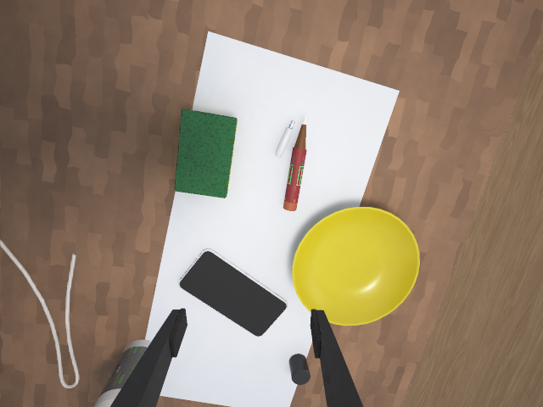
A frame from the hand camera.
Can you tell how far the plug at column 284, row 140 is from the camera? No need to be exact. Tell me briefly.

It's 42 centimeters away.

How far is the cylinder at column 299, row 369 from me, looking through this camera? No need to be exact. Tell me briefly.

It's roughly 48 centimeters from the lens.

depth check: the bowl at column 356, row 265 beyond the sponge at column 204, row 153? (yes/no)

yes

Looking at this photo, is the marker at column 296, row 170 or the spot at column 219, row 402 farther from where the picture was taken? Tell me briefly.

I'd go with the spot at column 219, row 402.

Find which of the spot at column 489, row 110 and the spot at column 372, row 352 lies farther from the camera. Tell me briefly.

The spot at column 372, row 352 is more distant.

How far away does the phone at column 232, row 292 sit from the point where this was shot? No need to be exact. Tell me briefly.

47 centimeters or so.

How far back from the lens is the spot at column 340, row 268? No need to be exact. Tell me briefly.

The depth is 48 centimeters.

